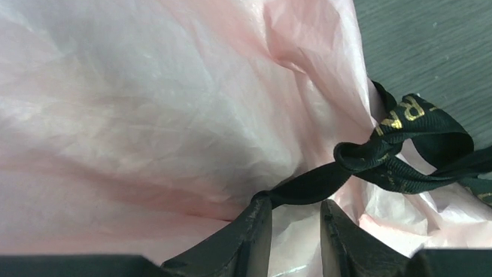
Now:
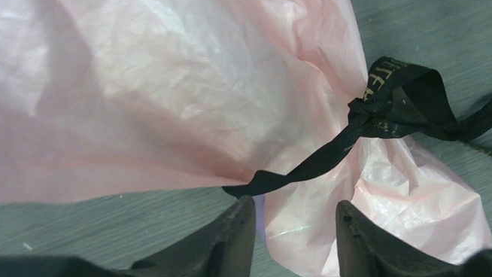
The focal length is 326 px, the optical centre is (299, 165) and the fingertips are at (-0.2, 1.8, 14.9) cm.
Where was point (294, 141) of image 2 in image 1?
[284, 176]
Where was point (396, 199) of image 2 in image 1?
[409, 233]
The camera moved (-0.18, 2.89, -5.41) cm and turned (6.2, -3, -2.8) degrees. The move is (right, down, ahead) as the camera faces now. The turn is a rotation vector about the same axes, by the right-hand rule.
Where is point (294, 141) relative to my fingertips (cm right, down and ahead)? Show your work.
In image 1: (284, 176)
Lens distortion: small
Corrected for the turn = (284, 176) rotated by (-6.2, 3, 2.8) degrees = (300, 211)
Shift in y = 211 - 141 = 70 px
Pixels from centre = 211 - 165 = 46 px
Depth = (focal length · move down - pixels from centre · move ahead) / shift = (326 · 2.89 - 46 · (-5.41)) / 70 = (942.14 - (-248.86)) / 70 = 1191 / 70 = 17.0 cm
Right of the camera = (x - centre x) · depth / focal length = (294 - 299) · 17.0 / 326 = -0.3 cm
Down from the camera = (y - centre y) · depth / focal length = (141 - 165) · 17.0 / 326 = -1.3 cm
Offset = (right, down, depth) - fingertips = (-0.3, -1.3, 17.0) - (-0.2, 1.8, 14.9) = (-0.1, -3.1, 2.1) cm
Would closing now pinch that exact spot? no
